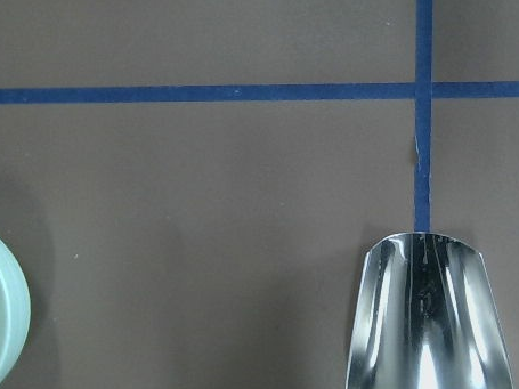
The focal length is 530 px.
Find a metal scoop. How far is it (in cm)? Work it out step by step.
Location: (428, 382)
Endpoints: (347, 380), (511, 380)
Span in pixels = 511 - 347 = 164 px
True span ≈ 9.9 cm
Depth = focal length × true span / span in pixels = 530 × 9.9 / 164 = 32.0 cm
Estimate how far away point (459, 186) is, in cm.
33.4
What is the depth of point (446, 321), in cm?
31.9
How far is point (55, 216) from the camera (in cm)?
34.6
